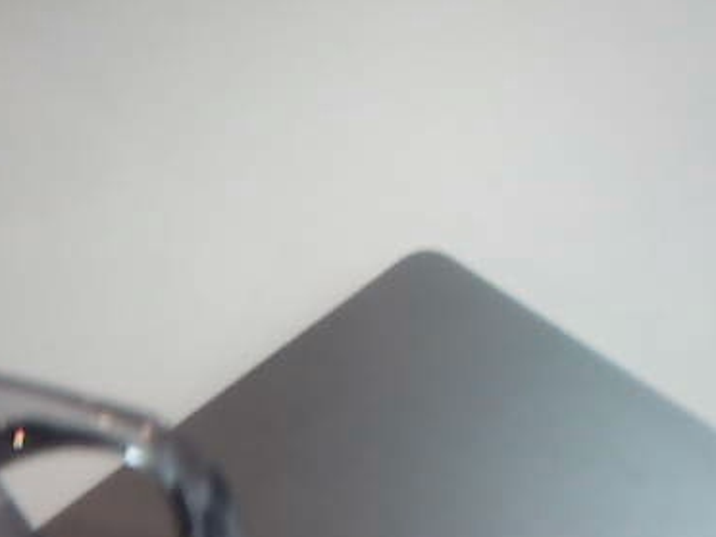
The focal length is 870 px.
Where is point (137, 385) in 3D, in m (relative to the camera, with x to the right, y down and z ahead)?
(-0.063, 0.034, 0.252)

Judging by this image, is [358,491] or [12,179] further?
[12,179]

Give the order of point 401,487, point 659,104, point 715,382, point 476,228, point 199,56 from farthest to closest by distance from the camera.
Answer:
1. point 199,56
2. point 659,104
3. point 476,228
4. point 715,382
5. point 401,487

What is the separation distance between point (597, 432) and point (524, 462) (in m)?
0.017

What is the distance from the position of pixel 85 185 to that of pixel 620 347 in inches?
8.21

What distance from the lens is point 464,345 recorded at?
0.686 ft

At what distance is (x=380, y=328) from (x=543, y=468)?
5.6 centimetres

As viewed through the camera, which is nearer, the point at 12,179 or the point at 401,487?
the point at 401,487

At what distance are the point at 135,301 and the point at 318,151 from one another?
86mm

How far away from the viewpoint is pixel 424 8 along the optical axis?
0.374m

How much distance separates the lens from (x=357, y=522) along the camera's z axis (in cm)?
18.2

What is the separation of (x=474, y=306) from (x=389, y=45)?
0.175 meters

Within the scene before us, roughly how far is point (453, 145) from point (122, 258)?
11.9 cm

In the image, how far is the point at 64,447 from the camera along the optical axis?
0.765 feet

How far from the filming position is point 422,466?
188mm

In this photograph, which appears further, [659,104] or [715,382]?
[659,104]

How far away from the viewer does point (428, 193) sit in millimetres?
285

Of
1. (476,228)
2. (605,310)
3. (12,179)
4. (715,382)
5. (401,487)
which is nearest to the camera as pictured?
(401,487)

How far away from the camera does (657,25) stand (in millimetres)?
326

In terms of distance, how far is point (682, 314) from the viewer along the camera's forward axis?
0.749 feet

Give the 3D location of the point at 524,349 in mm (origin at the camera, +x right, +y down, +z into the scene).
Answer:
(39, 19, 204)

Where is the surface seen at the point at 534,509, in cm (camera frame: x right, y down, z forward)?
(3.5, 4.8, 17.5)

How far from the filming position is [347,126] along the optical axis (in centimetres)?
32.4
